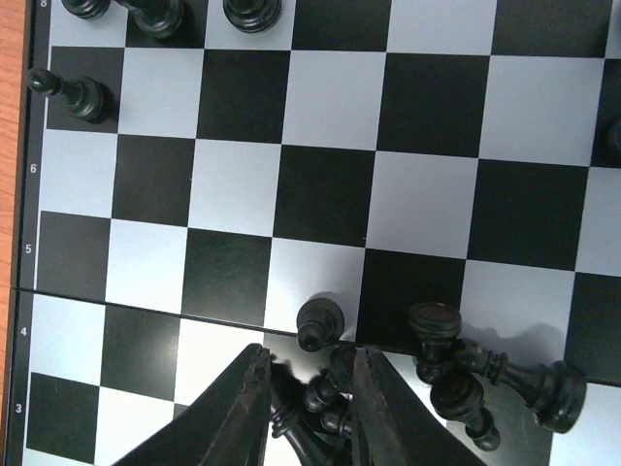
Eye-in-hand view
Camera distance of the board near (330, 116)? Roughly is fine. 13 cm
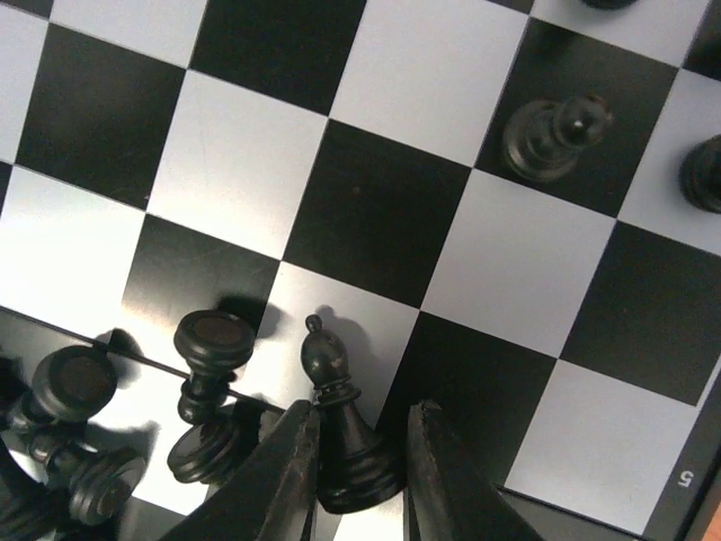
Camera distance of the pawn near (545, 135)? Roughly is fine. 8 cm
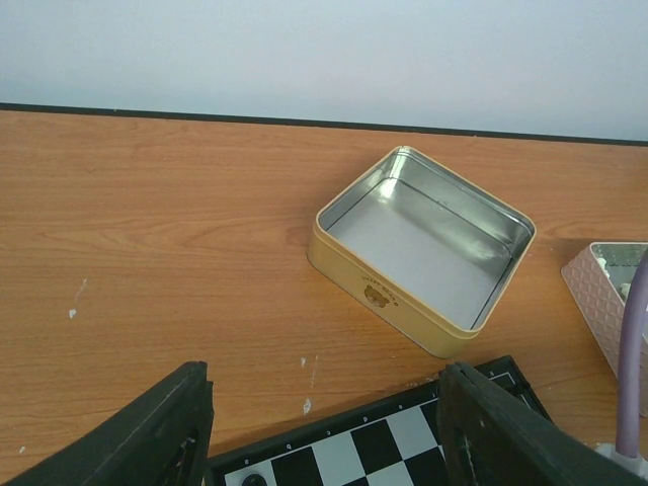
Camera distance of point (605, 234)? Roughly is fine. 52 cm
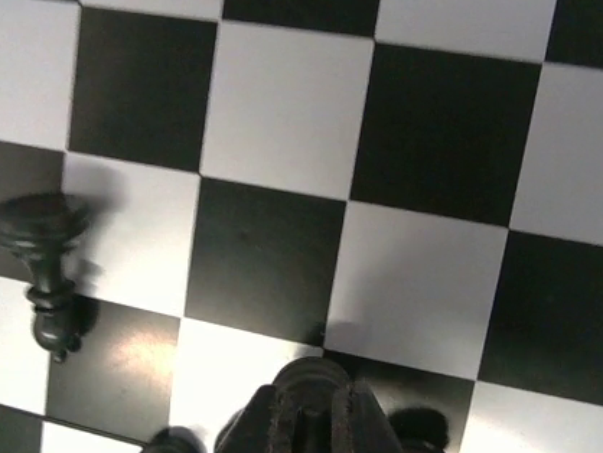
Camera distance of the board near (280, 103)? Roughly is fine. 11 cm
